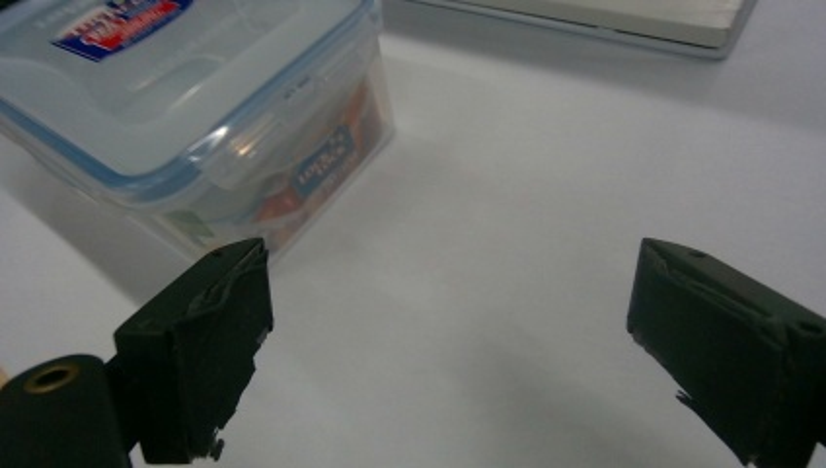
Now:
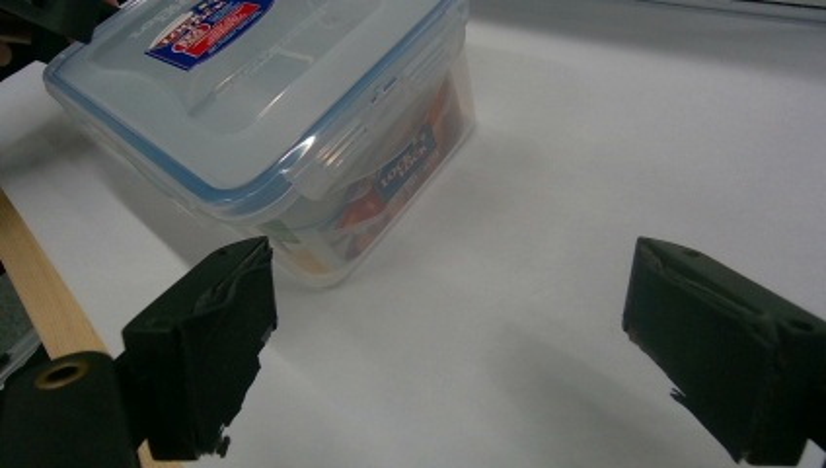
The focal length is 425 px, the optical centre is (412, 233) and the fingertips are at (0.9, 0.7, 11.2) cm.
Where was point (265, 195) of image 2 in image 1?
[174, 183]
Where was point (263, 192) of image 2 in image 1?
[172, 179]
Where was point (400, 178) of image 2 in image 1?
[318, 176]
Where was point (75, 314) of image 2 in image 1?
out of view
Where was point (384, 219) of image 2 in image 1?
[303, 216]
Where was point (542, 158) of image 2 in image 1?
[458, 163]
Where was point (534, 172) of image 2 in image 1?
[455, 175]
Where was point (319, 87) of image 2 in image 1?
[236, 86]
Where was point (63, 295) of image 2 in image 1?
out of view
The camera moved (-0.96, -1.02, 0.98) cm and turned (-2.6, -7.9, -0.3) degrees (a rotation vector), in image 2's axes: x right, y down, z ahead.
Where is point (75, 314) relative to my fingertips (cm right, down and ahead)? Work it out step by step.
Same point in image 1: out of view, so can't triangulate
Depth: about 21.3 cm
Right of the camera: about -17.1 cm
Down from the camera: about 4.1 cm
From the fingertips = (right, down, depth) - fingertips = (-17.1, 4.1, 21.3) - (0.9, 0.7, 11.2) = (-18.0, 3.4, 10.1) cm
Between the fingers? no
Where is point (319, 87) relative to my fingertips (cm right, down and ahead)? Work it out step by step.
Same point in image 1: (236, 86)
Lens distortion: small
Without the rotation = (236, 86) rotated by (2.6, 7.9, 0.3) degrees = (300, 71)
Parallax in x = 300 - 319 = -19 px
Pixels from centre = 300 - 412 = -112 px
Depth = (focal length * move right - pixels from centre * move ahead) / parallax = (425 * (-0.96) - (-112) * 0.98) / (-19) = (-408 - (-109.76)) / (-19) = -298.24 / (-19) = 15.7 cm
Right of the camera = (x - centre x) * depth / focal length = (319 - 412) * 15.7 / 425 = -3.4 cm
Down from the camera = (y - centre y) * depth / focal length = (87 - 233) * 15.7 / 425 = -5.4 cm
From the fingertips = (right, down, depth) - fingertips = (-3.4, -5.4, 15.7) - (0.9, 0.7, 11.2) = (-4.3, -6.1, 4.5) cm
Between the fingers? no
